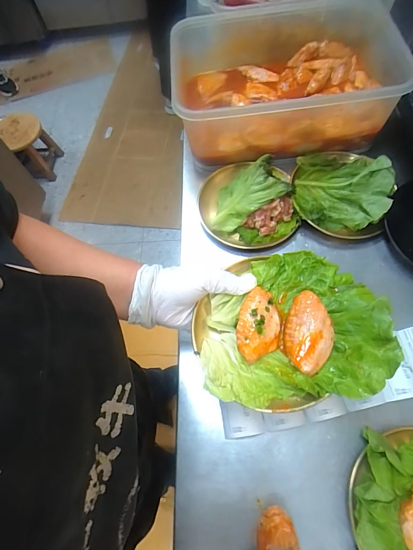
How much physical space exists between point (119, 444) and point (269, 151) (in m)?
0.461

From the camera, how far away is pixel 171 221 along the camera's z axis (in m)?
1.446

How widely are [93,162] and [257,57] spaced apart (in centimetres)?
127.7

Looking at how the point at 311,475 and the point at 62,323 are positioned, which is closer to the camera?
the point at 62,323

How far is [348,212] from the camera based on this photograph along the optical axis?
474 millimetres

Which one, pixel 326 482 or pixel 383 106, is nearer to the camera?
pixel 326 482

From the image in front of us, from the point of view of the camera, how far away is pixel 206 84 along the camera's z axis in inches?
22.65

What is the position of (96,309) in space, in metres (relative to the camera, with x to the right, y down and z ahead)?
(-0.075, 0.023, 0.216)

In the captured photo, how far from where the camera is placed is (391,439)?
359 mm

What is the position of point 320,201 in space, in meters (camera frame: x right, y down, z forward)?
(0.171, -0.111, 0.477)

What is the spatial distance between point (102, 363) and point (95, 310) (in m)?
0.035

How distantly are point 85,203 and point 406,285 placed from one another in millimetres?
1504

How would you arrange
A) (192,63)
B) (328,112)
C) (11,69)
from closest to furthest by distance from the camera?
(328,112) → (192,63) → (11,69)

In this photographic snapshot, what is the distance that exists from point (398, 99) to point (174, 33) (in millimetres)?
388

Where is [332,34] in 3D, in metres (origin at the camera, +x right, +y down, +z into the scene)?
(0.226, -0.432, 0.572)

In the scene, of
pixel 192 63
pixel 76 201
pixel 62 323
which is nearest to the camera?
pixel 62 323

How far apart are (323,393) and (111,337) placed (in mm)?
206

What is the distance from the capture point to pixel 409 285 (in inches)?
17.77

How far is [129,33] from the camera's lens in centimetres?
171.2

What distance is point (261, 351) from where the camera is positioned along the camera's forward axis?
0.321 metres

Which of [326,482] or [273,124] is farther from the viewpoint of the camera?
[273,124]

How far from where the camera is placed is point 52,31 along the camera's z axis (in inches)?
81.66

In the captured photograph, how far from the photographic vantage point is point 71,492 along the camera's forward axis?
15.4 centimetres
